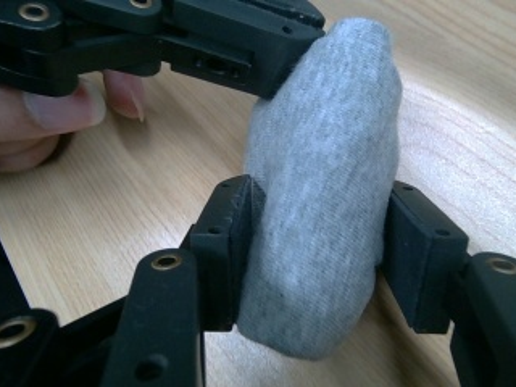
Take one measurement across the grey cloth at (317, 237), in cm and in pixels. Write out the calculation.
True size ≈ 7.2 cm
Edge pixels: (311, 358), (328, 35)
Size in the image = sqrt((328 - 311)^2 + (358 - 35)^2) = 323 px
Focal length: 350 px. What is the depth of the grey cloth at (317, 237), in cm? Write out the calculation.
Depth = focal length * true size / size in the image = 350 * 7.2 / 323 = 7.8 cm
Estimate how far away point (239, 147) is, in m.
0.135
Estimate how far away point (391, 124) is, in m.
0.079
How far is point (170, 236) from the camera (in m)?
0.129
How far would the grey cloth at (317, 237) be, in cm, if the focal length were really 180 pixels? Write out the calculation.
Depth = focal length * true size / size in the image = 180 * 7.2 / 323 = 4.0 cm
